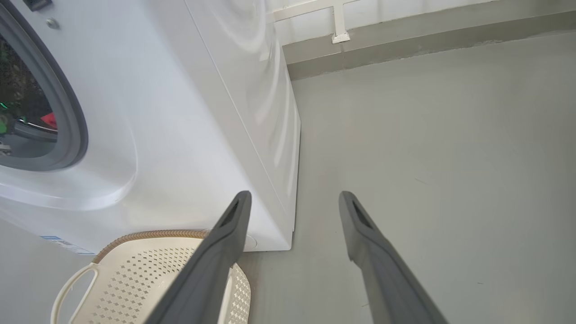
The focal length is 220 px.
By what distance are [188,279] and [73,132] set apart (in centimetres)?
32.1

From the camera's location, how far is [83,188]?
358 millimetres

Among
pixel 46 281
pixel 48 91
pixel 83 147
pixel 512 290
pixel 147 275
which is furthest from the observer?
pixel 46 281

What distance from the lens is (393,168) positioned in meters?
0.550

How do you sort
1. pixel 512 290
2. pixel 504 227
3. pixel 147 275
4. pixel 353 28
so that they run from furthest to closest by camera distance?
1. pixel 353 28
2. pixel 147 275
3. pixel 504 227
4. pixel 512 290

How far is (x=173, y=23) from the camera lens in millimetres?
169

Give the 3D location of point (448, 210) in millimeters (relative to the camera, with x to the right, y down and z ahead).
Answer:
(333, 63, 447)

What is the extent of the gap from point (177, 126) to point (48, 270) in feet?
2.614

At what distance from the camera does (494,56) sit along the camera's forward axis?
747mm

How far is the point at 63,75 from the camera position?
210 mm

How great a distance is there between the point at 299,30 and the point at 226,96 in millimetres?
1065

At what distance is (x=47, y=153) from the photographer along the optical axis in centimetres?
30.9

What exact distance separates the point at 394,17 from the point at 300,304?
1.280 m

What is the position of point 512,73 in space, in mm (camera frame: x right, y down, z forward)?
(723, -344, 666)

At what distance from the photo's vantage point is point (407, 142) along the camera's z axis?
0.593 m

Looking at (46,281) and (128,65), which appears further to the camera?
(46,281)

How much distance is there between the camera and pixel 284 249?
17.79 inches

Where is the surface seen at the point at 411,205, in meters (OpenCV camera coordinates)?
(0.271, 0.054, 0.476)

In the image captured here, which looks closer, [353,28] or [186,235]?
[186,235]

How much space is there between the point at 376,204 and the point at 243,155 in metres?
0.353

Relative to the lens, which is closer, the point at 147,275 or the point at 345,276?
the point at 345,276

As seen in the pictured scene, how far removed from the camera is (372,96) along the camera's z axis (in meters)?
0.775

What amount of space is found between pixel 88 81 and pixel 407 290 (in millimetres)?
304
